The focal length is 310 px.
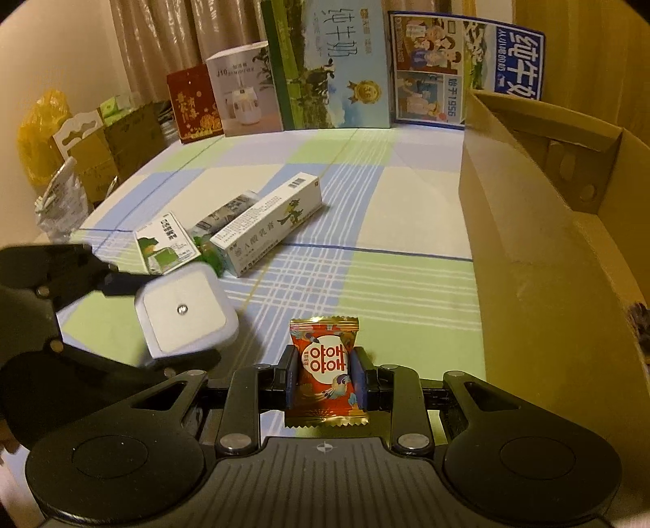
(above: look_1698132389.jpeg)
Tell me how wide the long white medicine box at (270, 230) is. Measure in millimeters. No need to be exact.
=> 46
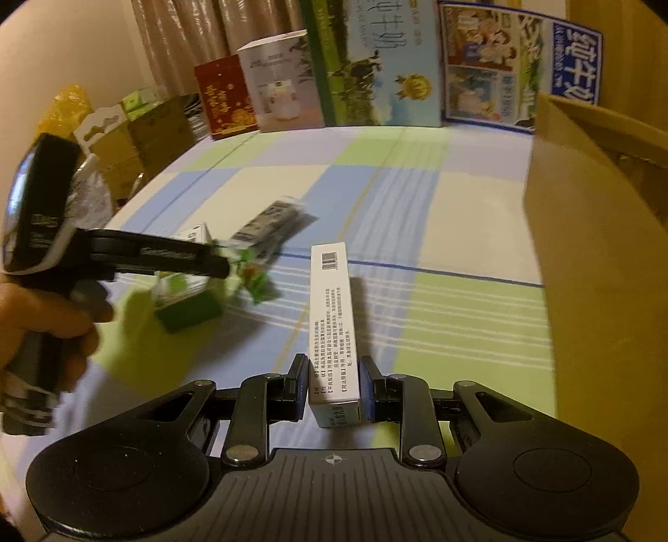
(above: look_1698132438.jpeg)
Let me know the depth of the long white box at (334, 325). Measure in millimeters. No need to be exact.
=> 153
